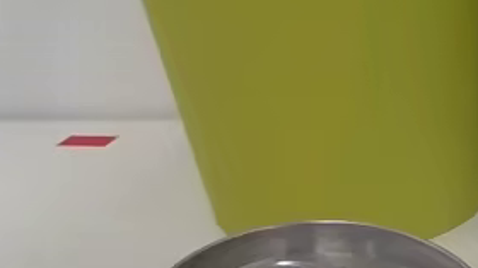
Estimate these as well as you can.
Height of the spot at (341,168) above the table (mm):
46
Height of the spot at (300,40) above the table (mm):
106
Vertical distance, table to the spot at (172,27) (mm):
113
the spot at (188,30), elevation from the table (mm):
112
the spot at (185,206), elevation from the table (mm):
0
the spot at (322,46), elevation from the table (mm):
102
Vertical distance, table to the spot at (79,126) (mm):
0
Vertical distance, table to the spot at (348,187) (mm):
36
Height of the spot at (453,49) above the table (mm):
89
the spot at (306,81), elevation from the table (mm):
88
